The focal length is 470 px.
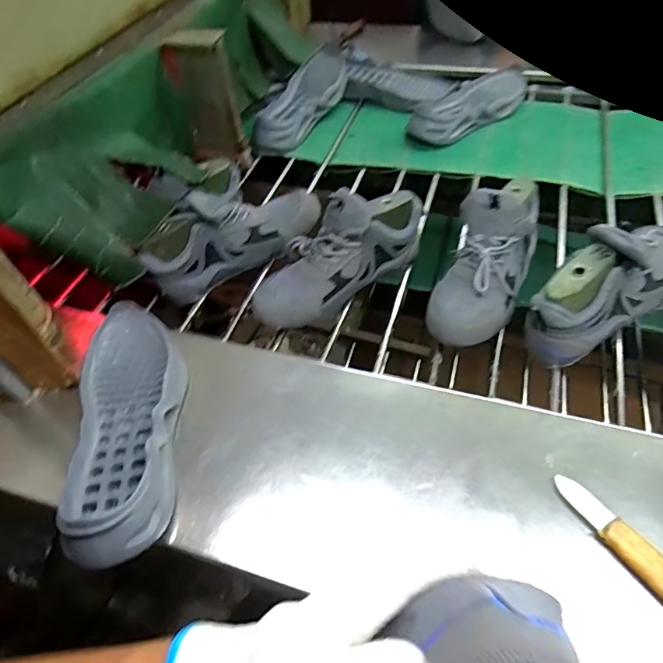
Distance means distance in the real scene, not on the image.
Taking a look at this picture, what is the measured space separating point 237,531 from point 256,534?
18 millimetres

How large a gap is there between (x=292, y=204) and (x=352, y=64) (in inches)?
20.37

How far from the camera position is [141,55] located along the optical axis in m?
0.70

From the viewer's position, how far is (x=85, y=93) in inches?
24.13

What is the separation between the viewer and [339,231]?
0.59 m

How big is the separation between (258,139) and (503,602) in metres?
0.87

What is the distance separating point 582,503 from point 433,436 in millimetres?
146

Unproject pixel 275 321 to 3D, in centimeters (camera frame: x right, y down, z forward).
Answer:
(-7.3, -1.3, 61.1)

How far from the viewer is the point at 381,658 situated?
0.812 ft

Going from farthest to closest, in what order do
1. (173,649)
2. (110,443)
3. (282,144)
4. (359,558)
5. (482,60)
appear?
(482,60) > (282,144) > (110,443) > (359,558) > (173,649)

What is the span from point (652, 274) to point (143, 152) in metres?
0.71

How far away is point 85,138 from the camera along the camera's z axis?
60.7 cm

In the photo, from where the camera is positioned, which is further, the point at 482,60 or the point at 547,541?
the point at 482,60

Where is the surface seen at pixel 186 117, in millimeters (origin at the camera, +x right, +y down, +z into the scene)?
(-235, -346, 761)

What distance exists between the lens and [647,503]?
0.43 metres

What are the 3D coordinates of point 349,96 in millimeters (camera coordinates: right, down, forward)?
(38, -505, 1010)

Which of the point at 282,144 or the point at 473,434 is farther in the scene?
the point at 282,144

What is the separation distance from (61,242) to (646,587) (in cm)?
69.8

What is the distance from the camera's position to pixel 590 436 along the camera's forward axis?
48.0cm

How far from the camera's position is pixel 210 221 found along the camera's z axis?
0.62 metres

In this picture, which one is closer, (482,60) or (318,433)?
(318,433)

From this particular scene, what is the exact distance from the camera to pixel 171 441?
0.50 m

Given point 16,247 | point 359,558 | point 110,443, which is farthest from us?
point 16,247
